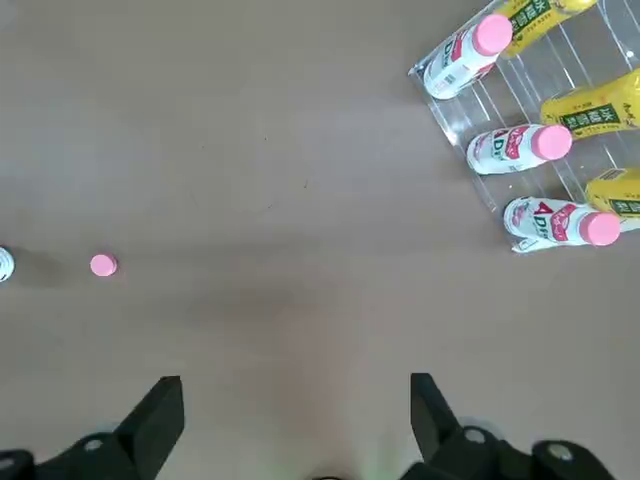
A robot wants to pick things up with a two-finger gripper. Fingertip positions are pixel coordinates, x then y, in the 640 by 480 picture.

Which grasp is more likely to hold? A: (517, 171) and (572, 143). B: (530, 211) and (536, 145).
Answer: A

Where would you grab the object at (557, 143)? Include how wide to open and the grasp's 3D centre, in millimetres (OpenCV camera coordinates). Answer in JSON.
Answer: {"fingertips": [[530, 118], [535, 173]], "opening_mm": 66, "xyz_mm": [258, -116, 468]}

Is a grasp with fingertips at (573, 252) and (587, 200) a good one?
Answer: Yes

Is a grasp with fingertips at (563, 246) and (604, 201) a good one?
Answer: Yes

